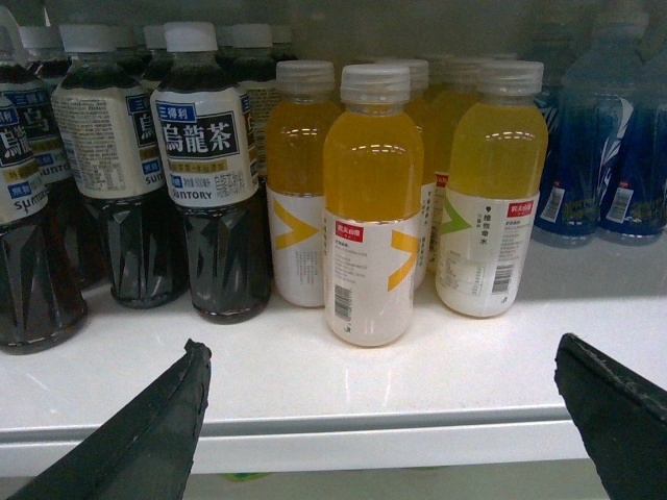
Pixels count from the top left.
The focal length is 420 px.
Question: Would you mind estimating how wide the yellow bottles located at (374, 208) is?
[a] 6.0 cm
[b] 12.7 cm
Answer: [a]

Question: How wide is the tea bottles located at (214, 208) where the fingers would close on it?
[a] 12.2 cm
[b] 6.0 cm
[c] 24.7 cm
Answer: [b]

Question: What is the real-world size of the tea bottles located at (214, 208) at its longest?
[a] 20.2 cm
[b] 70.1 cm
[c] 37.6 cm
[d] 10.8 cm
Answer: [a]

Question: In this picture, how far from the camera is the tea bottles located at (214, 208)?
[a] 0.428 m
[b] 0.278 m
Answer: [b]

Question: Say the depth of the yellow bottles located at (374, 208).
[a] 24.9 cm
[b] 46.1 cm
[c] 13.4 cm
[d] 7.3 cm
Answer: [a]

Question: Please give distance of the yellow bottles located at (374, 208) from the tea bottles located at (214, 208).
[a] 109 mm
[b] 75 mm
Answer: [a]

